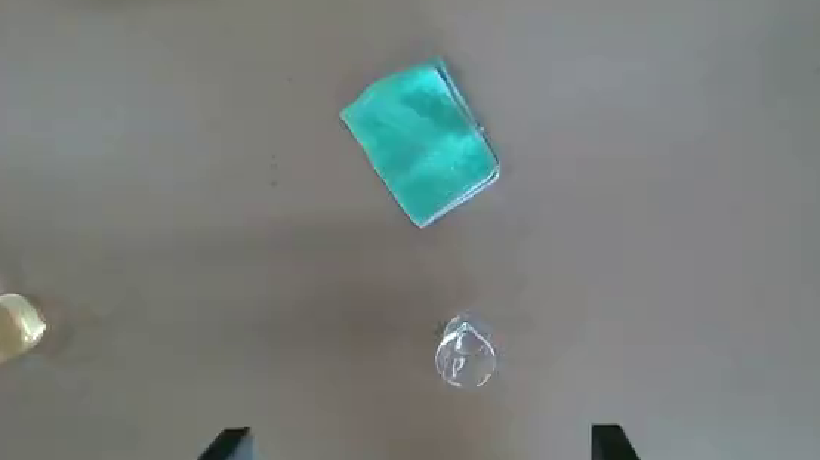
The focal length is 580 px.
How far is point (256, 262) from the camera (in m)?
0.633
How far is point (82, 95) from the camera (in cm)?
61.1
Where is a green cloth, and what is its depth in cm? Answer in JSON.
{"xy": [413, 123], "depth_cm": 58.2}
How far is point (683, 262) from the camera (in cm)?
61.6
